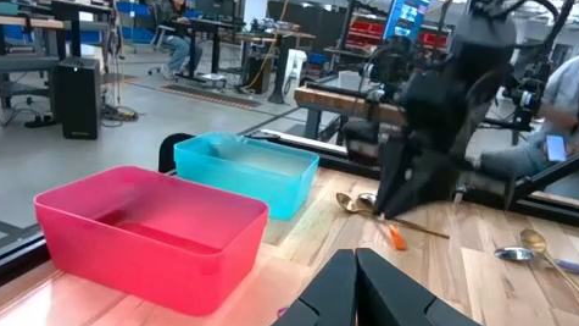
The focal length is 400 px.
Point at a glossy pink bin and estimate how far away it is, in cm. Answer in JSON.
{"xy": [142, 219], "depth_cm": 45.5}
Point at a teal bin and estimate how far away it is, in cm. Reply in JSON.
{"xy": [250, 175], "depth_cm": 52.4}
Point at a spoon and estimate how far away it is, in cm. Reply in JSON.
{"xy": [534, 243], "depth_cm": 57.1}
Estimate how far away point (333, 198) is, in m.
0.635
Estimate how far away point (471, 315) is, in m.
0.405
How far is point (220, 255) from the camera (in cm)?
31.4
